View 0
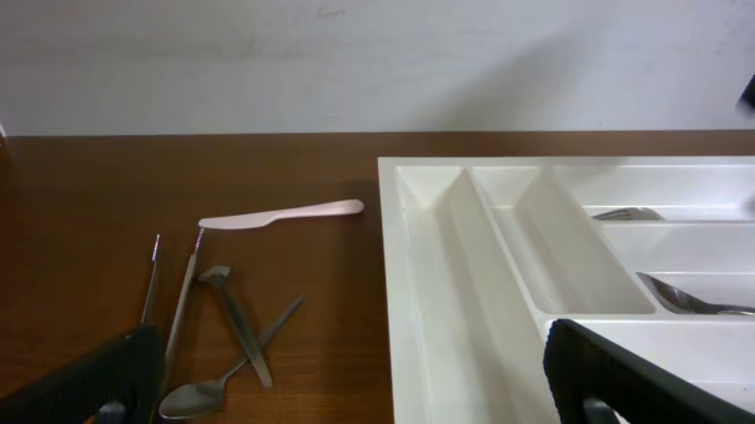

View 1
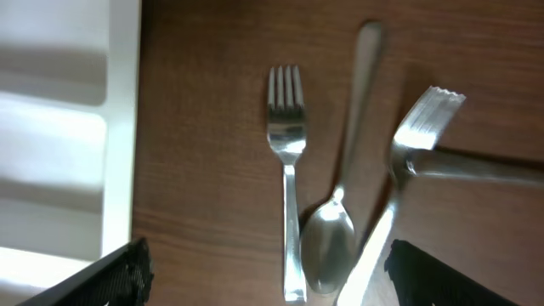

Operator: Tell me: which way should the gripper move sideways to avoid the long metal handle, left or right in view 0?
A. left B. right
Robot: B
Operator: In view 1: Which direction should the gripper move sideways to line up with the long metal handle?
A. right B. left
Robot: A
